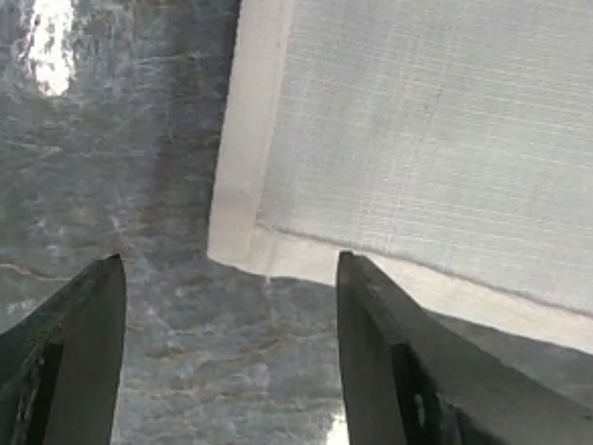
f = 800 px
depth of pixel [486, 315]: 7 in.
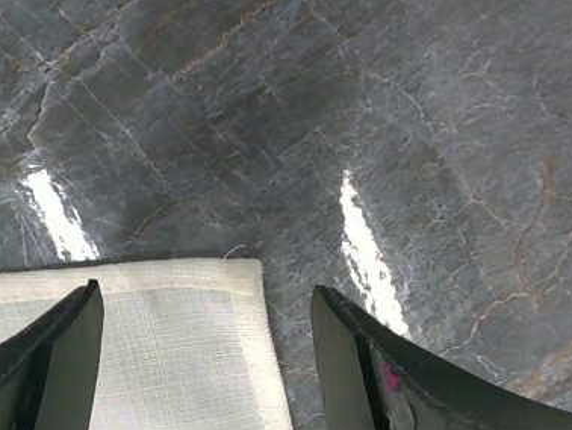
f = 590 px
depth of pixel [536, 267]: 7 in.
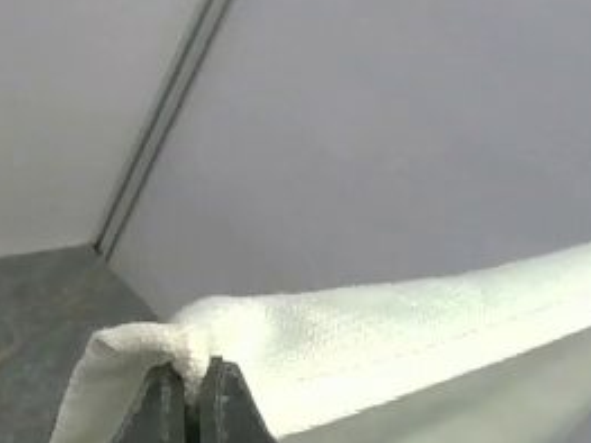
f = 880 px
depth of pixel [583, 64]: 34 in.
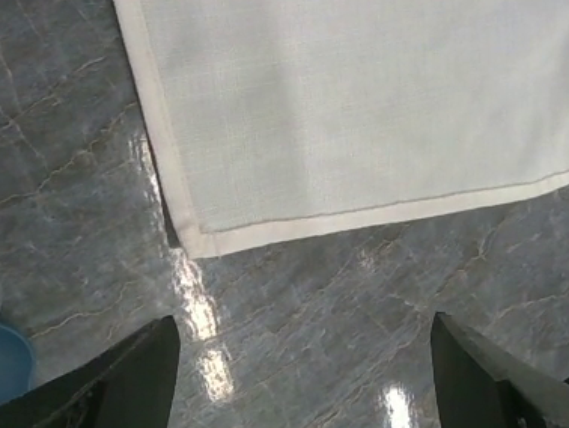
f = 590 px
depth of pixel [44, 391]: 4 in.
